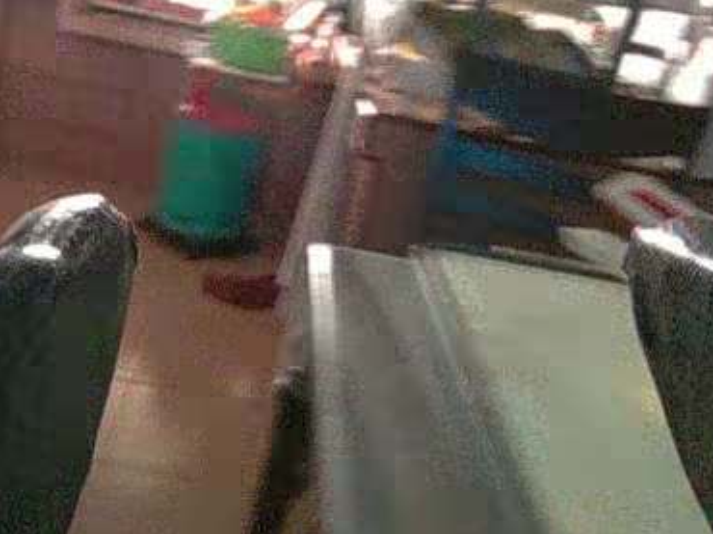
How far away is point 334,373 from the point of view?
1.436 ft

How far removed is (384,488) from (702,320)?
280mm

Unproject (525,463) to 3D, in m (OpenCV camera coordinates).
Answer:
(0.074, 0.087, 0.362)

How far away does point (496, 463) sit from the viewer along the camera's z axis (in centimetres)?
37.5

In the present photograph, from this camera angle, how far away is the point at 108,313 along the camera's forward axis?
0.290 ft

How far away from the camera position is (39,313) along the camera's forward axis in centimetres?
6.7

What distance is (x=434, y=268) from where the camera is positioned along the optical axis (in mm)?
565

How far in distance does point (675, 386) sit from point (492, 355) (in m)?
0.36

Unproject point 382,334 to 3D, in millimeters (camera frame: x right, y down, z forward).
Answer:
(15, 41, 488)

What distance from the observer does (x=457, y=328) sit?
19.31 inches

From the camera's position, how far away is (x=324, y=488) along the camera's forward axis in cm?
34.6

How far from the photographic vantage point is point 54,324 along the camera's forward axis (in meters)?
0.07

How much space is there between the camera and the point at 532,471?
14.07 inches

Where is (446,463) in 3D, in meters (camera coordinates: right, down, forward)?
(0.041, 0.090, 0.376)

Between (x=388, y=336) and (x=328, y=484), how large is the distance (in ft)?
0.50

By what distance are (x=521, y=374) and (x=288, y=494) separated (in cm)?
61.2
